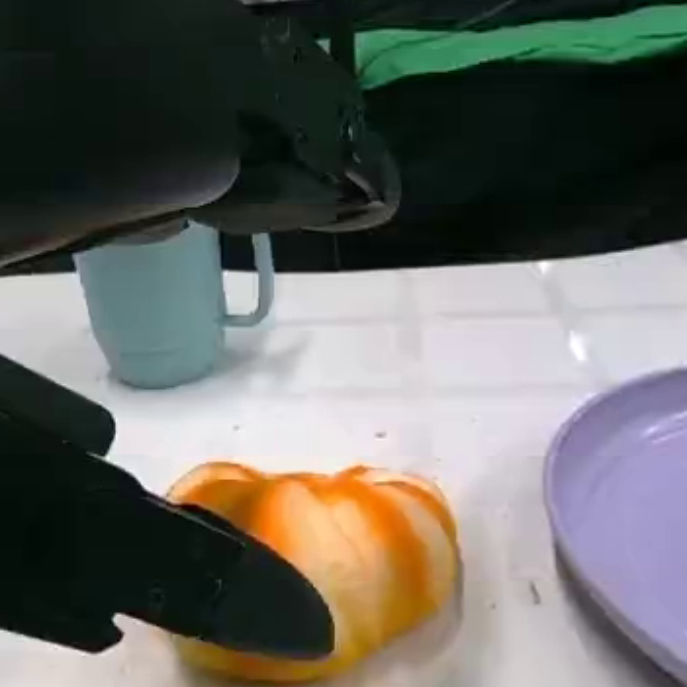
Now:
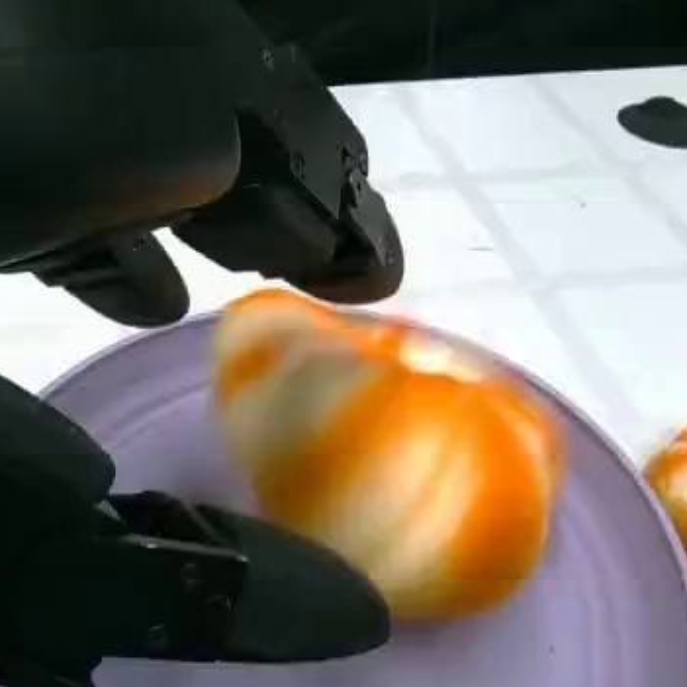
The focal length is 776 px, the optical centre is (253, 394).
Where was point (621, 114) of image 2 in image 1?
out of view
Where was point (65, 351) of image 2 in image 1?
[565, 405]
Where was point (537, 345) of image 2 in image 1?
out of view
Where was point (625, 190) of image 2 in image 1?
out of view
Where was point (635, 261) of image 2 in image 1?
out of view
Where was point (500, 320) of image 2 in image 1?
out of view
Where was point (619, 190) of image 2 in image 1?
out of view
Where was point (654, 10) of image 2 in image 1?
out of view
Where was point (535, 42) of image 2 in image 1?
out of view
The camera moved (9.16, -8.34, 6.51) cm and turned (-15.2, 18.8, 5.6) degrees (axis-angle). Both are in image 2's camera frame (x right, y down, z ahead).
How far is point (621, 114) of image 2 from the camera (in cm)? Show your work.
Same point in image 1: out of view, so can't triangulate
Estimated depth ~ 45.9 cm
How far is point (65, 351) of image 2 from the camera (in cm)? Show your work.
Same point in image 1: (565, 405)
Lens distortion: small
Corrected for the turn = (565, 405) rotated by (15.2, -18.8, -5.6) degrees = (290, 183)
Disparity in x = 290 - 65 = 225 px
Pixels from centre = 290 - 253 = 37 px
Depth = (focal length * move right - pixels from centre * move ahead) / disparity = (776 * 9.16 - 37 * 6.51) / 225 = (7108.16 - 240.87) / 225 = 6867.29 / 225 = 30.5 cm
